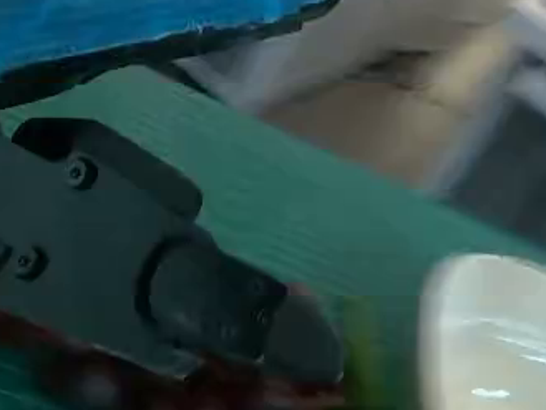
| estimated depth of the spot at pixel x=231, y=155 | 16 in. |
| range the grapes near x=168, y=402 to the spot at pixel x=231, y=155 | 8 in. |
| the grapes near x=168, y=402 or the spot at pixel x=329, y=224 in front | The grapes near x=168, y=402. |
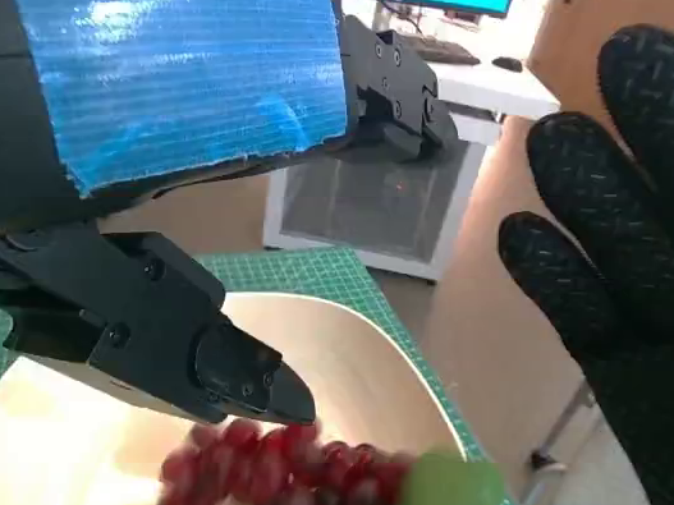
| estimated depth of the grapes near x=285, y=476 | 10 in. |
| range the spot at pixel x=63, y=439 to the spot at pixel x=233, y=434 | 4 in. |
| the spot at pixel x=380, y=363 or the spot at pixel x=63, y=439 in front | The spot at pixel x=63, y=439. |
